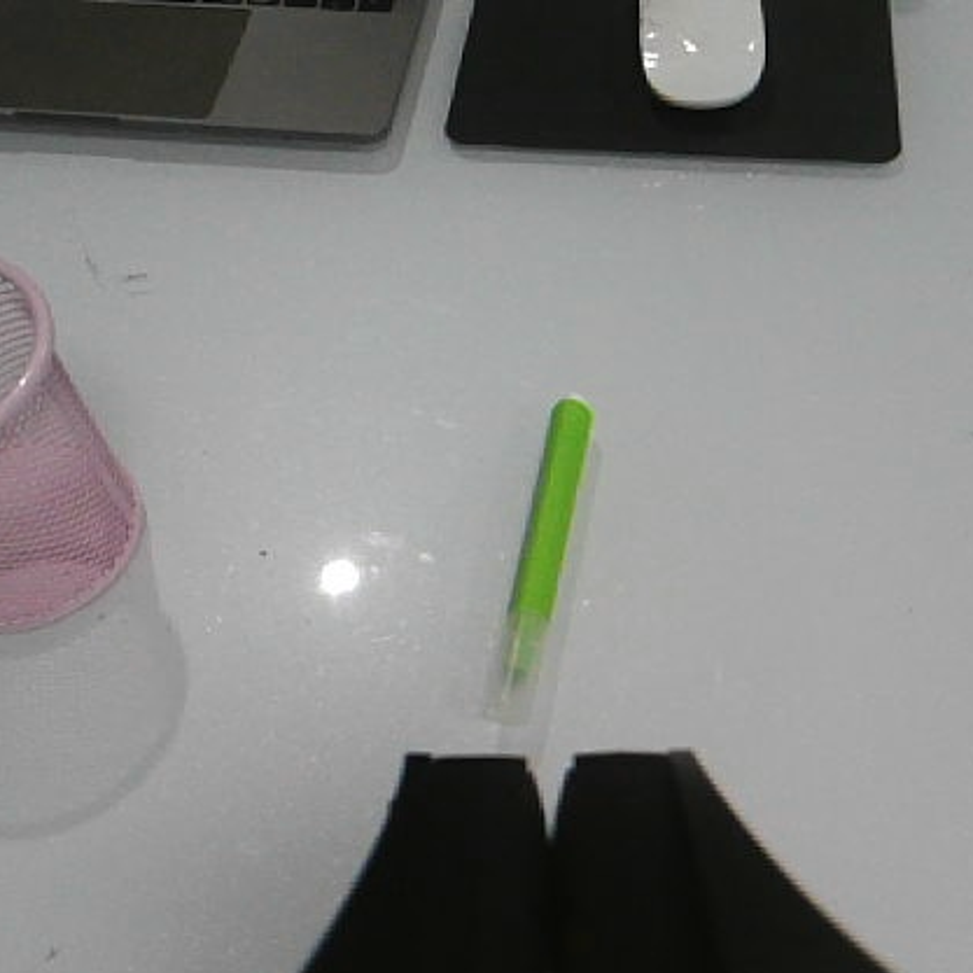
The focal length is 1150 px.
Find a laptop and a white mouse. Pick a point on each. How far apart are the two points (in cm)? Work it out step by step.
Laptop: pixel (283, 68), depth ~ 55.8 cm
White mouse: pixel (703, 47), depth ~ 53.7 cm
Difference in the image plane ~ 19.9 cm
Depth difference = 55.8 - 53.7 = 2.1 cm
Distance = sqrt(difference in the image plane**2 + depth difference**2) = sqrt(19.9**2 + 2.1**2) = 20.0 cm
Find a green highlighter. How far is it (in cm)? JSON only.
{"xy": [563, 467], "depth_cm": 41.8}
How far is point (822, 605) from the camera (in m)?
0.399
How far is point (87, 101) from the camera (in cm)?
54.6
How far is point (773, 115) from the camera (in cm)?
54.1
